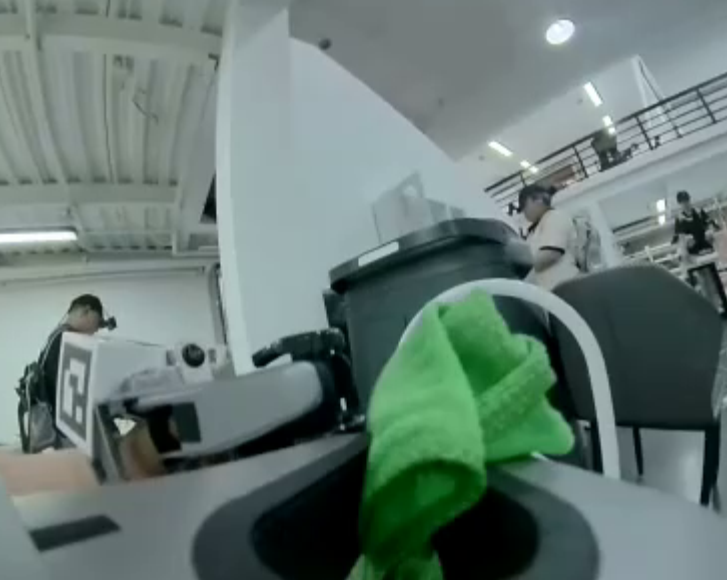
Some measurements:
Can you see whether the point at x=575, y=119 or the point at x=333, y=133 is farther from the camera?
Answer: the point at x=575, y=119
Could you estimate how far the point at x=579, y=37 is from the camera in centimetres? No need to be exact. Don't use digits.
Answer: three hundred thirty-one centimetres
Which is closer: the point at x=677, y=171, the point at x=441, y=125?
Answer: the point at x=677, y=171
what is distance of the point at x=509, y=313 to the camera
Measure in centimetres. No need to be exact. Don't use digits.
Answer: sixty-three centimetres
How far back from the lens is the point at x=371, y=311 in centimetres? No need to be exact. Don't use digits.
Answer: eighty-three centimetres
